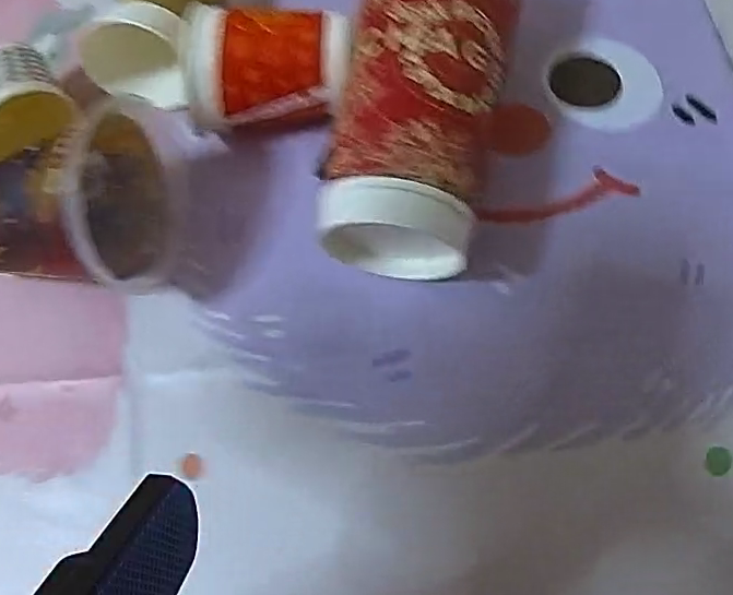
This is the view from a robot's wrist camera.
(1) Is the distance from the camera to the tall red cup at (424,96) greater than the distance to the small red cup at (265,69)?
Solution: No.
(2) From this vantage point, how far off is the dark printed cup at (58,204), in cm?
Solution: 28.8
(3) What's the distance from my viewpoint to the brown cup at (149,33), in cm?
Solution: 35.6
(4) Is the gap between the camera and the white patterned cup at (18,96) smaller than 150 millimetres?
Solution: No.
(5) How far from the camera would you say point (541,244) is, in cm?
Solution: 32.8
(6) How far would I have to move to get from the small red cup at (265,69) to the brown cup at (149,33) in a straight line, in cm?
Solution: 9.1
